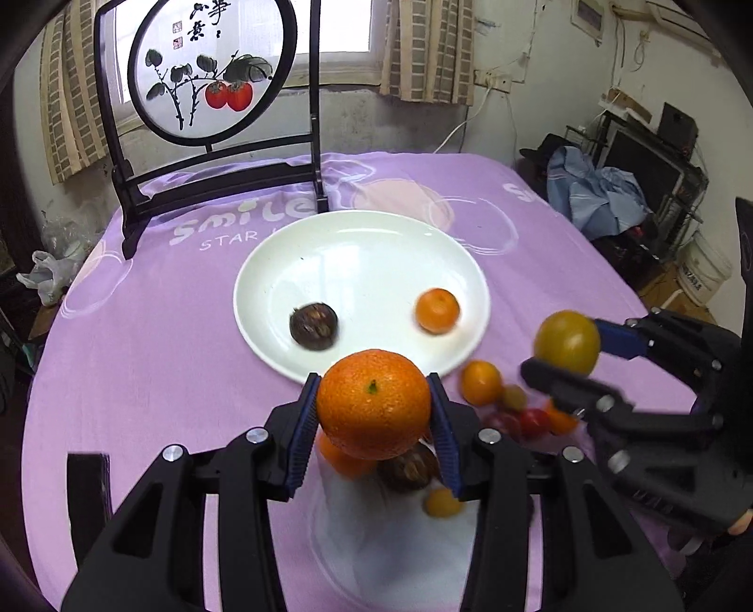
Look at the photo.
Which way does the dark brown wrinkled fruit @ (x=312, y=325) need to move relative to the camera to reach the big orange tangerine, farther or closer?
closer
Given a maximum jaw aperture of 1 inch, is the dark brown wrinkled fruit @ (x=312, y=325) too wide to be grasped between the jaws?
yes
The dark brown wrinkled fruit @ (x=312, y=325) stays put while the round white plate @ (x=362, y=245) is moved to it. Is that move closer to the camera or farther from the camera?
closer
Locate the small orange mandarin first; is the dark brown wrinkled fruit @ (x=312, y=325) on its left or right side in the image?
left
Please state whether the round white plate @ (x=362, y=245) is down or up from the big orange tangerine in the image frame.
up
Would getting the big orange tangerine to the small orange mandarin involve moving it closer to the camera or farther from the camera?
farther
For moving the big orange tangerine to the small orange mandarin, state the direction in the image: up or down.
up
